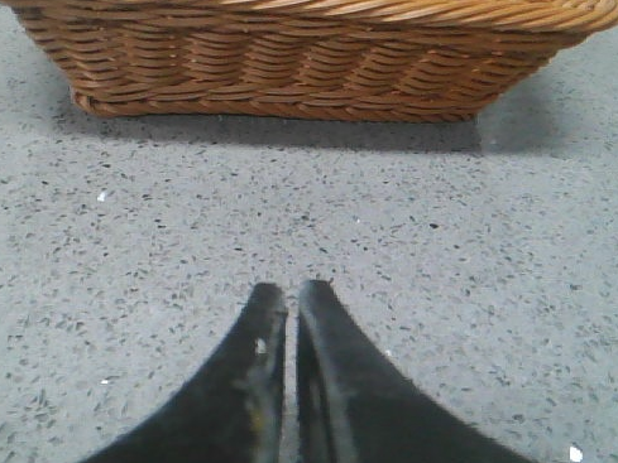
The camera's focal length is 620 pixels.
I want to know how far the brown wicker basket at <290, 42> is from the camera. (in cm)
Roughly 21.1 cm.
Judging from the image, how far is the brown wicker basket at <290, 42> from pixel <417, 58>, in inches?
Roughly 1.9 in.
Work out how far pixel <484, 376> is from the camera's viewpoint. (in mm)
Roughly 171 mm.
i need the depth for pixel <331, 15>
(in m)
Roughly 0.194 m.
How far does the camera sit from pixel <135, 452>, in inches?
Roughly 2.4 in.
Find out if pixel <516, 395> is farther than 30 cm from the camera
Nope.
